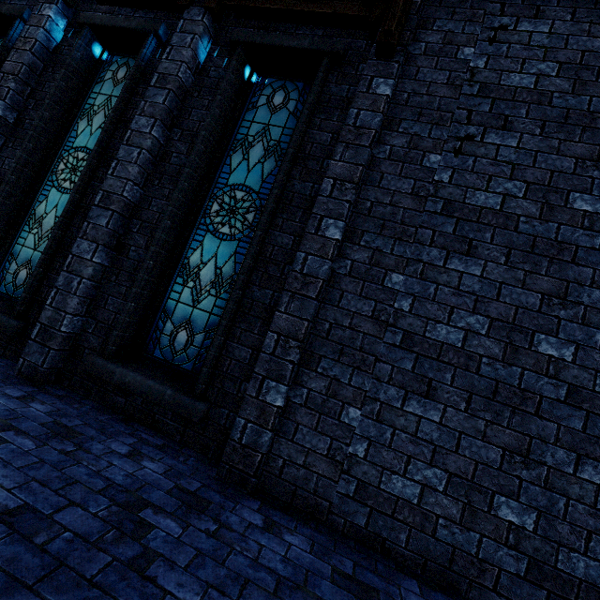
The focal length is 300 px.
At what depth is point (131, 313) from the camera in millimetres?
3951

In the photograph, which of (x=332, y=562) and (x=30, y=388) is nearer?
(x=332, y=562)

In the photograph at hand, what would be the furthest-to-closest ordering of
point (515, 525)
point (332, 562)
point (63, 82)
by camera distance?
point (63, 82)
point (515, 525)
point (332, 562)

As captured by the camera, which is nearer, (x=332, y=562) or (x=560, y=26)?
(x=332, y=562)

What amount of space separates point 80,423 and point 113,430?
34cm

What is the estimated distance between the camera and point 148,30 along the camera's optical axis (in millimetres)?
4789

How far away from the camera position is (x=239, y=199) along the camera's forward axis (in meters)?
4.34

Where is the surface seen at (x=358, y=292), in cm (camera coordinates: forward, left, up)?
(332, -65, 9)

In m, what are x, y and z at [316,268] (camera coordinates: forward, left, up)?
(3.39, -0.19, 0.36)

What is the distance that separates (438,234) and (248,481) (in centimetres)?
329

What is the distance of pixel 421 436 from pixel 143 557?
2.43 m

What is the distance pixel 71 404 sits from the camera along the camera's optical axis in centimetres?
356

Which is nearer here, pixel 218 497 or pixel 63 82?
pixel 218 497

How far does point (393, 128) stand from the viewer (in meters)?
3.64

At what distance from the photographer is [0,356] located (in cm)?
421

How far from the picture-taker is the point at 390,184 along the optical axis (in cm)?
351

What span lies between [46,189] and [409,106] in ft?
18.9

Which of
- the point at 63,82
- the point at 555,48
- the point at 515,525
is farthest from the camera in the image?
the point at 63,82

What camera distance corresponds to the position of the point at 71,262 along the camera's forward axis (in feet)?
13.1

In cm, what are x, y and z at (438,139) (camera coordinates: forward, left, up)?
(351, -162, 188)

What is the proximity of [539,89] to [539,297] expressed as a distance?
2432 millimetres

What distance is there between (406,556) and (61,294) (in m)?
4.92

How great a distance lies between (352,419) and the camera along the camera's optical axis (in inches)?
121
